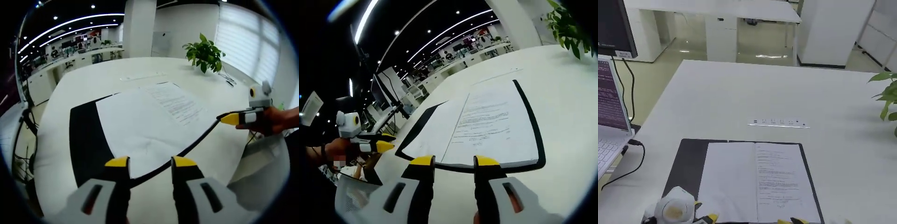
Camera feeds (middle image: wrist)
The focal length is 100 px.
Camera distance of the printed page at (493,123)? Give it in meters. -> roughly 0.206 m
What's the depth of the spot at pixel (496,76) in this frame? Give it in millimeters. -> roughly 421 mm
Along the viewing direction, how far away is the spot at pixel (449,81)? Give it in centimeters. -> roughly 86.1 cm
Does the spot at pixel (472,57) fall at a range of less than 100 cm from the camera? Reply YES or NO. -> NO
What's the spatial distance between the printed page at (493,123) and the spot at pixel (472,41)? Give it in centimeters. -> roughly 524.0 cm
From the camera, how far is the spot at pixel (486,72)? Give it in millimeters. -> roughly 540 mm
